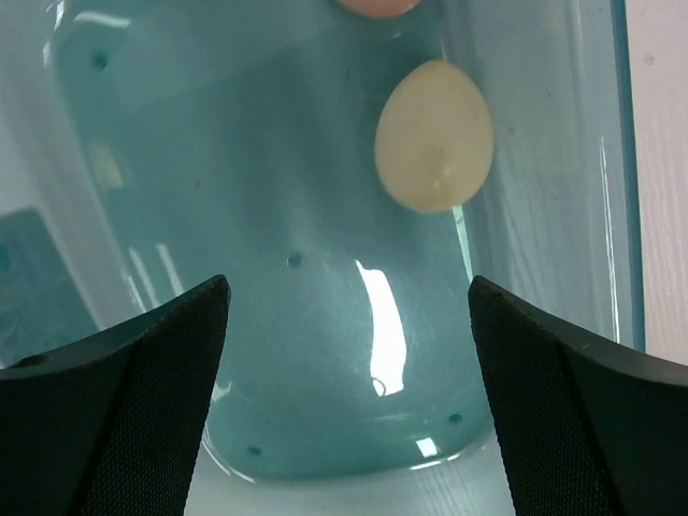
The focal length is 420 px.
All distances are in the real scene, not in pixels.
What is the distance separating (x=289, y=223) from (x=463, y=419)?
5.76 inches

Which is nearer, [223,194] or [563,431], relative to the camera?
[563,431]

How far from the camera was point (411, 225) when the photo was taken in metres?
0.207

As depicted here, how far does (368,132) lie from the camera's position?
0.196 m

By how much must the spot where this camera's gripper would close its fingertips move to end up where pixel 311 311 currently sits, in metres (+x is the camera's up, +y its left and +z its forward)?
(-0.010, 0.019, 0.074)

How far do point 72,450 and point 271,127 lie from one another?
159 millimetres

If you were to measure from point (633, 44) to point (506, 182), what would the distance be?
0.251 feet

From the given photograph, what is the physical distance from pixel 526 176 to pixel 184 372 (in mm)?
169

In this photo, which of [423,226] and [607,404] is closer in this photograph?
[607,404]

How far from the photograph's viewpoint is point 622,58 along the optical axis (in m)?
0.181

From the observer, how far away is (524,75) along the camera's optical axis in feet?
0.608

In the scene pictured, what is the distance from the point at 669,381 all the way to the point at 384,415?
188 millimetres

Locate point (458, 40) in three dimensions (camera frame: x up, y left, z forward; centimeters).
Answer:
(9.7, -4.8, 18.3)

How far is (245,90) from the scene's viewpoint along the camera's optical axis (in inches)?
7.61

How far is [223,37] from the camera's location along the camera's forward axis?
187mm

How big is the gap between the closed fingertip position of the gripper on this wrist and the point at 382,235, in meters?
0.069

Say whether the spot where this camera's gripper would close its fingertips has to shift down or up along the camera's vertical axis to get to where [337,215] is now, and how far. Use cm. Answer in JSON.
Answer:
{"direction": "up", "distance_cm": 3.9}

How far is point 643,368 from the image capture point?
7.2 centimetres

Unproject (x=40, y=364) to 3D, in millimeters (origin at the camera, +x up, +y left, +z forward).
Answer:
(-18, 54, 73)

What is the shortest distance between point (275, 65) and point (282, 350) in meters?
0.144

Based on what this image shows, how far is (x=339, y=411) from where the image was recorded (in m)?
0.240

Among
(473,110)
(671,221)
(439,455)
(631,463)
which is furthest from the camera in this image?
(439,455)

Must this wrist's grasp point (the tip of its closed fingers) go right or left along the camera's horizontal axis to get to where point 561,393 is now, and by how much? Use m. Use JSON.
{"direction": "right", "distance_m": 0.045}

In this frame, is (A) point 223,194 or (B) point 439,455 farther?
(B) point 439,455

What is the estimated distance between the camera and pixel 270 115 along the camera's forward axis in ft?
0.643

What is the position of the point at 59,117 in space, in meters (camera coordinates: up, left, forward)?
(0.069, 0.140, 0.201)

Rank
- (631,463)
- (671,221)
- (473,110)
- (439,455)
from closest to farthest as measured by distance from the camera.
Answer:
(631,463)
(473,110)
(671,221)
(439,455)
